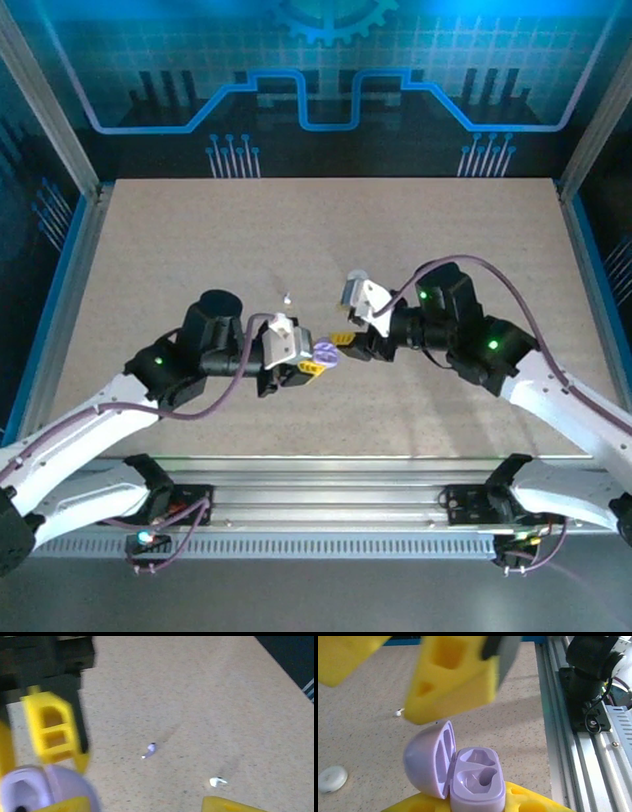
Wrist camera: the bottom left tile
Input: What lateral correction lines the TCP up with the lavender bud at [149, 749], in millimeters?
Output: Right: 10 mm.
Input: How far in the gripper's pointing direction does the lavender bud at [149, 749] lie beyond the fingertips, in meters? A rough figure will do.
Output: About 0.28 m.
